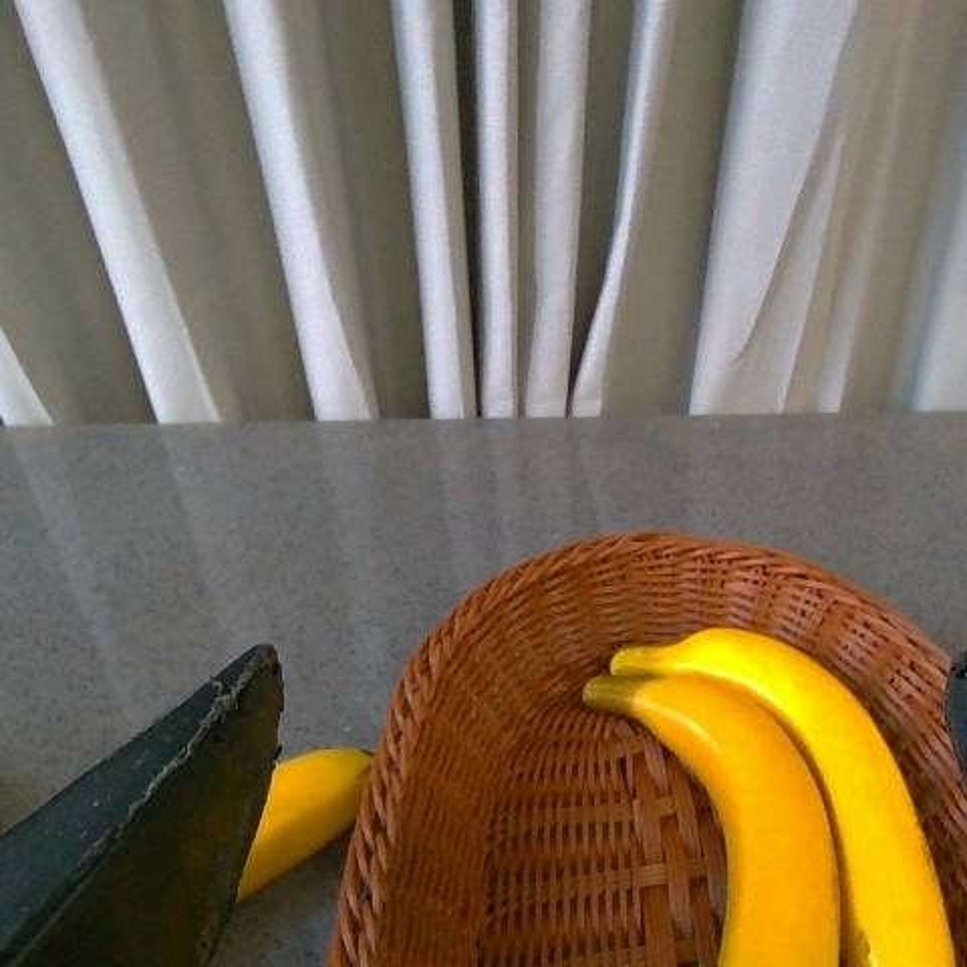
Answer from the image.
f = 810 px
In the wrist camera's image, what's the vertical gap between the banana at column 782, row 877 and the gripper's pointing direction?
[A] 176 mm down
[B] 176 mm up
A
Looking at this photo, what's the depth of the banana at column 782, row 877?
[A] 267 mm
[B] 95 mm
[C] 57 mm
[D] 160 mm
A
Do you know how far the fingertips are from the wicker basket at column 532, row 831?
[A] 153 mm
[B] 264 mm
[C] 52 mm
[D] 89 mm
B
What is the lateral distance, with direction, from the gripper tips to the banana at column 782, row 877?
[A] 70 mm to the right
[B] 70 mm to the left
A
